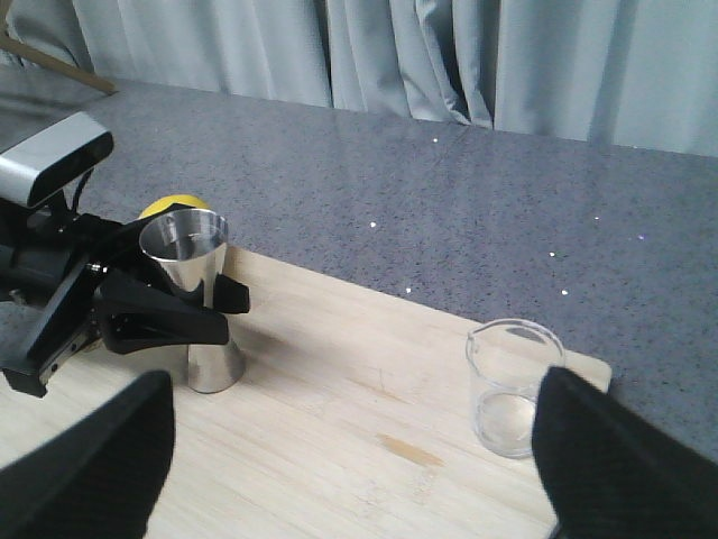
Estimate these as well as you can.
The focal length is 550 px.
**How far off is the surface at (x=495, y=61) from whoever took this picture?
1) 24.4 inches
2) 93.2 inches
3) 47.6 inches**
1) 24.4 inches

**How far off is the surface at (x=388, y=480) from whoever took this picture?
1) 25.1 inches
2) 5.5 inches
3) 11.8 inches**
3) 11.8 inches

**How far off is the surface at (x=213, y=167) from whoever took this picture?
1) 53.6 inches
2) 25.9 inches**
2) 25.9 inches

